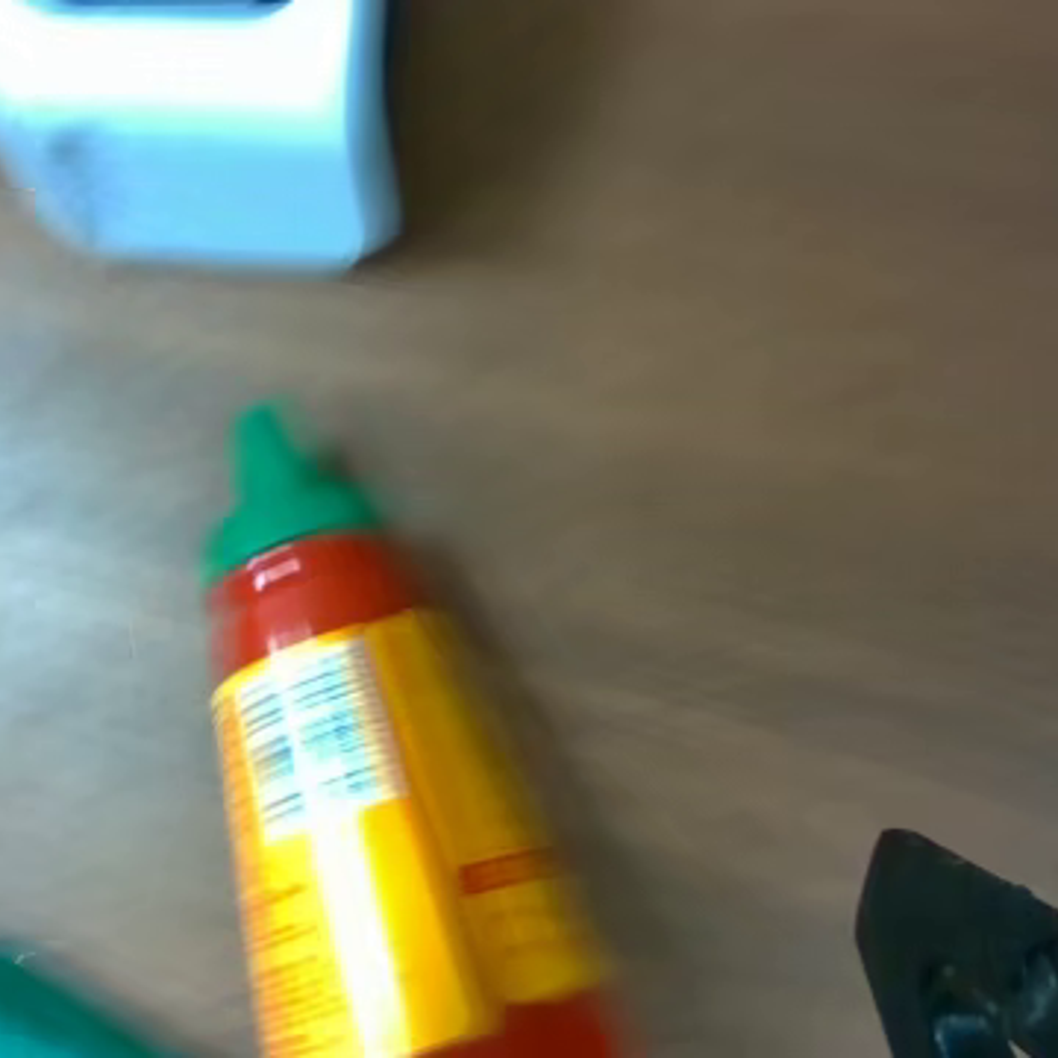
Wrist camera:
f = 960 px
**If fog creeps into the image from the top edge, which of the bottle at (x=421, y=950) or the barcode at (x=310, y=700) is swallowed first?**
The barcode

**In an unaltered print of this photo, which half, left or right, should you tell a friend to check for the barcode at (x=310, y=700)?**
Left

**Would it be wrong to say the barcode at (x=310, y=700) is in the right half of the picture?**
Yes

